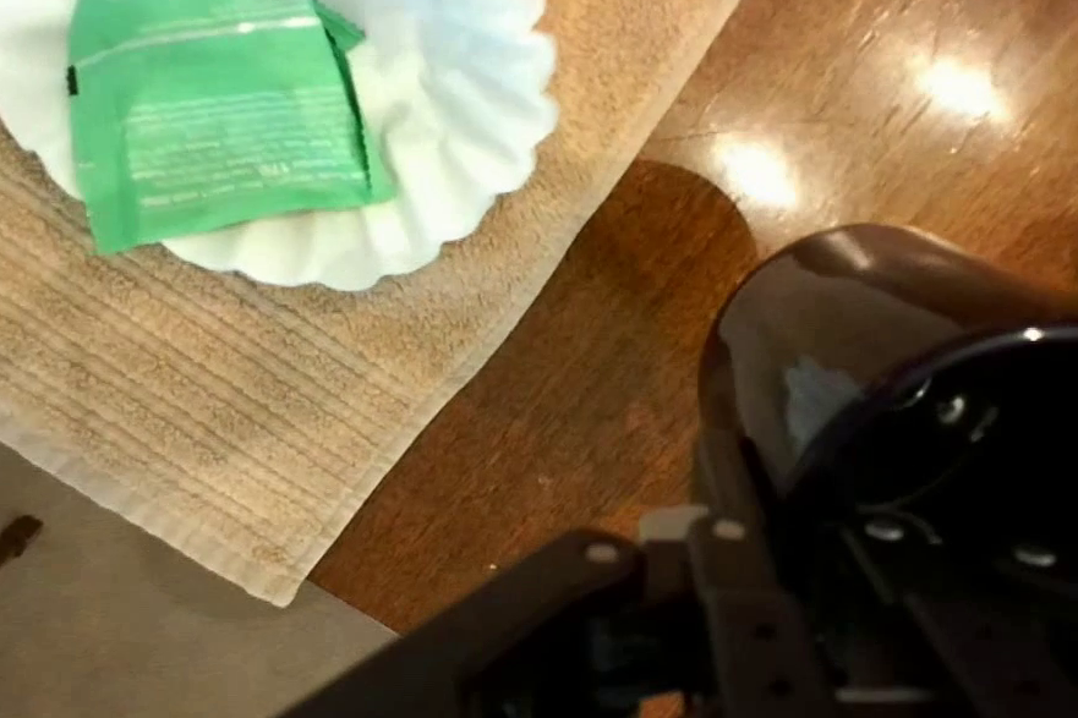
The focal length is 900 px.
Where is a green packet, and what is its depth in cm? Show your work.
Pixel: (223, 142)
Opposite edges: (70, 115), (346, 63)
Size in pixels = √((346 - 70)² + (115 - 63)²) = 281 px
Actual size ≈ 8.3 cm
Distance from the camera = focal length × actual size / size in pixels = 900 × 8.3 / 281 = 26.6 cm
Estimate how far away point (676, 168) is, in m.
0.33
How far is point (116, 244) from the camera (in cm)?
27.0
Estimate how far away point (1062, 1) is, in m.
0.32
